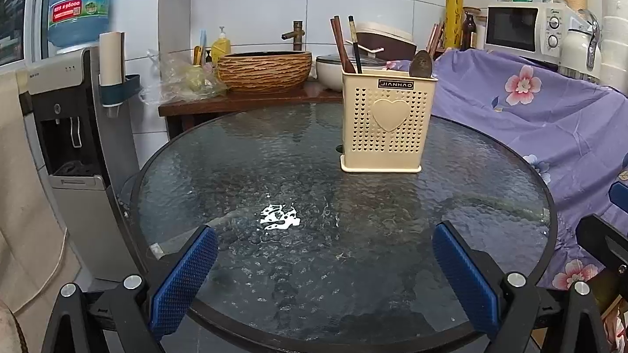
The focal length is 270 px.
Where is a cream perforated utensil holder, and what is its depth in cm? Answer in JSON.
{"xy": [388, 125], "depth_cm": 39.6}
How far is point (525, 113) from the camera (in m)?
0.72
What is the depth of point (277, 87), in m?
0.96
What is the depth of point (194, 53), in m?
1.14
